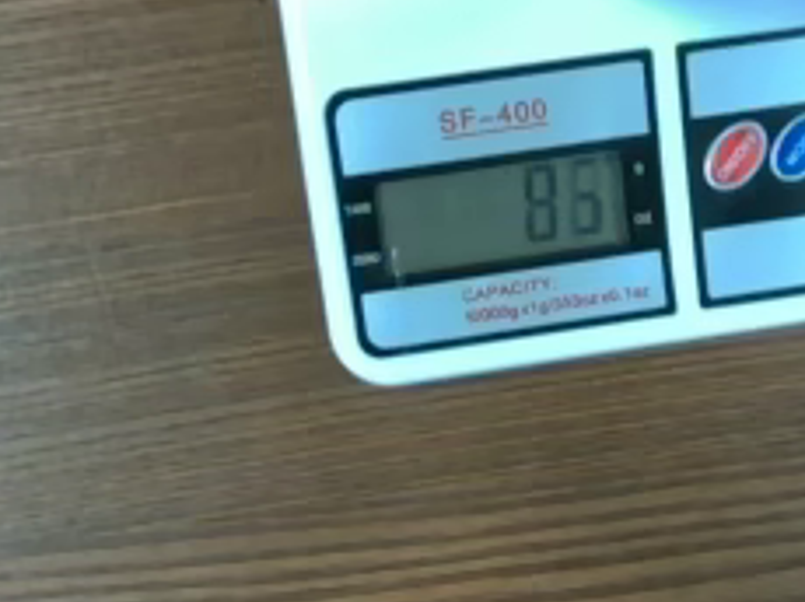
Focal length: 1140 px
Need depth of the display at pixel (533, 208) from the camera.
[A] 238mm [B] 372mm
[A]
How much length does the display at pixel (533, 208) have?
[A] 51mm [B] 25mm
[A]
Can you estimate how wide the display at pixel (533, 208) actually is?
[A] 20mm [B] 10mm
[A]
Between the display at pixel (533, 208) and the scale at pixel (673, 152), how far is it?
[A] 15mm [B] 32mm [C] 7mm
[B]
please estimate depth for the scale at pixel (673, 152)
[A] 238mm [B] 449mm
[A]
